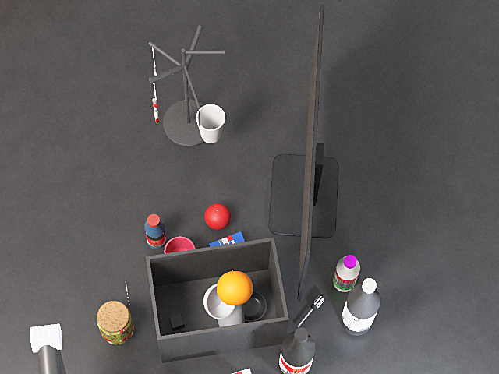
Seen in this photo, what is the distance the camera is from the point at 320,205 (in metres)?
3.067

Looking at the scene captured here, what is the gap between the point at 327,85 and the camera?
10.508 ft

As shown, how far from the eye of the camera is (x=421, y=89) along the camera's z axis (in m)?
3.203

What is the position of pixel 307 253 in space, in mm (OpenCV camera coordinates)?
(123, 142, 2569)

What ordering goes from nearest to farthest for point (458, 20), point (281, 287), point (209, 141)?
point (281, 287) → point (209, 141) → point (458, 20)

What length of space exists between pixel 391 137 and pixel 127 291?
79.2 centimetres

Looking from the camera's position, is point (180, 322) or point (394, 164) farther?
point (394, 164)

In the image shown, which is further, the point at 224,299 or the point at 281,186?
the point at 281,186

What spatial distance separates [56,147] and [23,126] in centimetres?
10.8

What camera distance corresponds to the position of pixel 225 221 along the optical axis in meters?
3.007

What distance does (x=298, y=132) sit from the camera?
3.151m

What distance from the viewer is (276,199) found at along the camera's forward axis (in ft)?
10.075

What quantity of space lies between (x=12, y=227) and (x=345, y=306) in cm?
86.1

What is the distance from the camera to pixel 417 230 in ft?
10.030

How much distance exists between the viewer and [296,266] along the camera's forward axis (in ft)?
9.897

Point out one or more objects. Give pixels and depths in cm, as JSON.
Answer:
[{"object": "monitor", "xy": [294, 179], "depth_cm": 309.1}]

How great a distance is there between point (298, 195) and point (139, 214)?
0.406 m

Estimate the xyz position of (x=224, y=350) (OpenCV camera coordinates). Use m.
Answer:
(-0.061, 0.392, 2.903)
